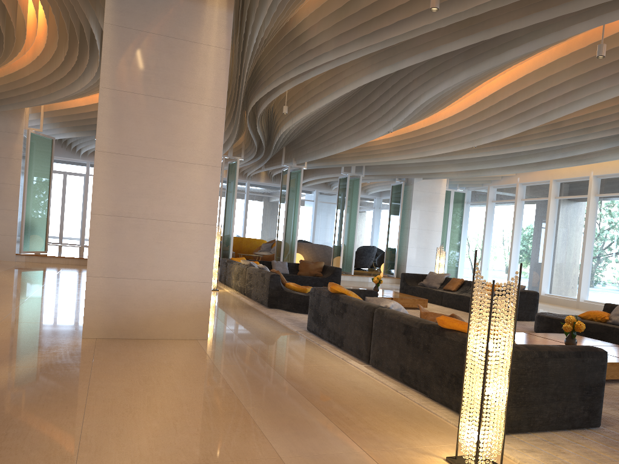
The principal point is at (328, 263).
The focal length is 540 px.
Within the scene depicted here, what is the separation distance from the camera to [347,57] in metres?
6.90

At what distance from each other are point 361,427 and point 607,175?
504 inches

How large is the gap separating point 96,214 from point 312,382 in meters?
2.78

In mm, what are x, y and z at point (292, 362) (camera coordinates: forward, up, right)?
(5100, -951, -335)

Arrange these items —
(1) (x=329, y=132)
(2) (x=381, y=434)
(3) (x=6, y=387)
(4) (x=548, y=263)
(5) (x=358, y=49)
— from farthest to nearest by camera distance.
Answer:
1. (4) (x=548, y=263)
2. (1) (x=329, y=132)
3. (5) (x=358, y=49)
4. (3) (x=6, y=387)
5. (2) (x=381, y=434)

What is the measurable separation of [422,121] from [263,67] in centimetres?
468

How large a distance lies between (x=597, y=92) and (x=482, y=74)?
1783 mm

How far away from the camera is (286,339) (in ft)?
20.6

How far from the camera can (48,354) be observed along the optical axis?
4606 mm

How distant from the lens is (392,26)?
5.96 m

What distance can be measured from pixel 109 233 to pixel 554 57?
243 inches

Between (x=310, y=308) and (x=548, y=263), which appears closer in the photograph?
(x=310, y=308)

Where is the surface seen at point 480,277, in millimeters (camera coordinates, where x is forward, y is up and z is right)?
(2900, -76, 823)

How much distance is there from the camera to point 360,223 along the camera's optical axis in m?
25.4

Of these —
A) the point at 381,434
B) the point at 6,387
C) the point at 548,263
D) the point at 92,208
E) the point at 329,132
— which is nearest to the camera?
the point at 381,434

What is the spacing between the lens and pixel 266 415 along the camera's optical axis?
3517 millimetres

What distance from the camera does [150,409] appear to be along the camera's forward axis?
3.45 metres

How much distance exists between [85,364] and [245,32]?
555 centimetres

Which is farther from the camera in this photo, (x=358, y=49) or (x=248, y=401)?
(x=358, y=49)

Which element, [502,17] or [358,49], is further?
[358,49]

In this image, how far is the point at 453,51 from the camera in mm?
7065

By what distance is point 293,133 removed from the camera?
43.6 ft

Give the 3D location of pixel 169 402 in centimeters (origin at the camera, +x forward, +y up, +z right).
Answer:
(363, -94, -107)
